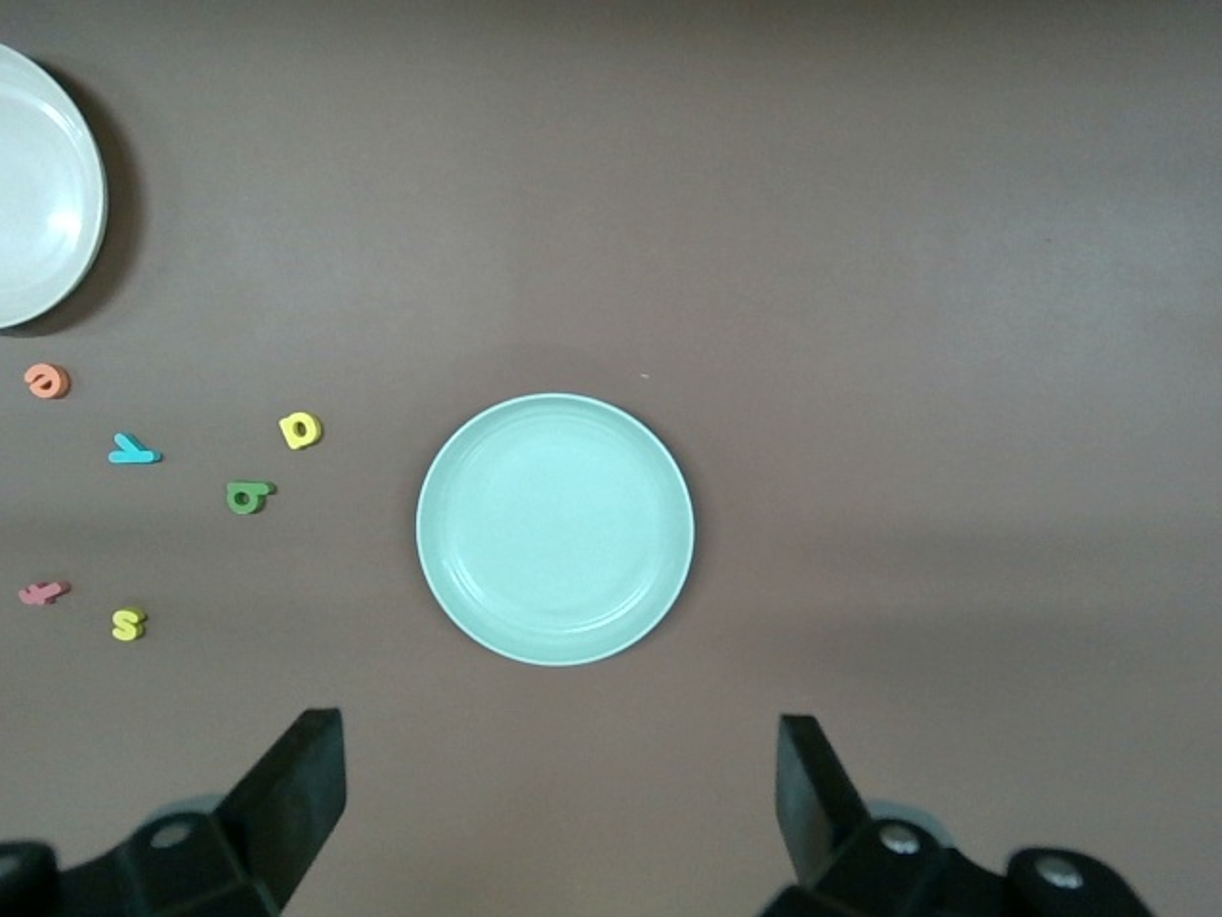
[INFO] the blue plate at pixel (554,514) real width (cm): 20
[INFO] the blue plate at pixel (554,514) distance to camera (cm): 55
